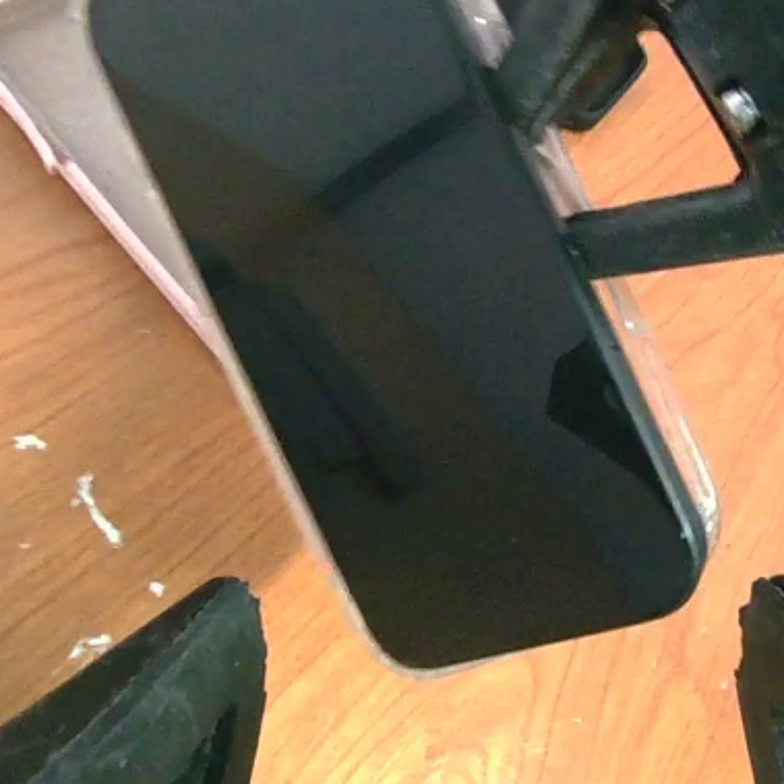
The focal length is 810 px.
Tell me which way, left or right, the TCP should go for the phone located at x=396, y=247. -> left
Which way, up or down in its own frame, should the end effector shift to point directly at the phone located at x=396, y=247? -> up
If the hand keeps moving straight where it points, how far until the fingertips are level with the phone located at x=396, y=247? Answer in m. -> 0.06
